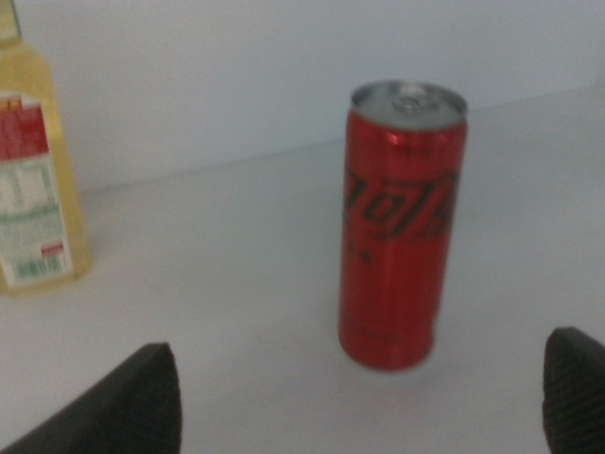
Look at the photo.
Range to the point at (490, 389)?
32.9 centimeters
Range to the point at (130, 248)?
45.2 centimeters
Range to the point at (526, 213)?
49.9 centimeters
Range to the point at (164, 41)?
47.2 centimeters
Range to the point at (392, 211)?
26.5 centimeters
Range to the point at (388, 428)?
30.6 centimeters
